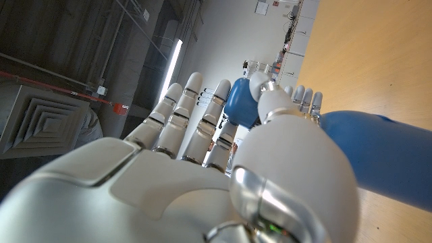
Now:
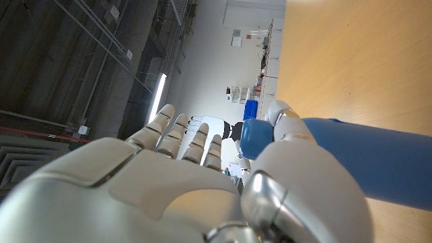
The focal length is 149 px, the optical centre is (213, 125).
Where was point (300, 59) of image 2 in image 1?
[336, 37]
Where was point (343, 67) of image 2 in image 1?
[388, 53]
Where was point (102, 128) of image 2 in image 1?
[118, 91]
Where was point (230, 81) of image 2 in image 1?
[248, 54]
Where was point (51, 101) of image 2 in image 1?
[71, 58]
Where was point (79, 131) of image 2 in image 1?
[98, 92]
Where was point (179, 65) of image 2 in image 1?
[196, 31]
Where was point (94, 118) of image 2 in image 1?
[111, 80]
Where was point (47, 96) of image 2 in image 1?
[67, 53]
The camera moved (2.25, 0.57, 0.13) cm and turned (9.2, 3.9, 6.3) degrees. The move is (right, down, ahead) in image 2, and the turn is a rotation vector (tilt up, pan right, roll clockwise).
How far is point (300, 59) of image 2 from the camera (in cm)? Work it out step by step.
Match in image 1: (336, 37)
Lens distortion: small, but non-square pixels can throw off triangulation
Estimated depth ≈ 67.7 cm
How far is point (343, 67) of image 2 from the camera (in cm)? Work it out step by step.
Match in image 1: (388, 53)
Lens distortion: small, but non-square pixels can throw off triangulation
Estimated depth ≈ 39.7 cm
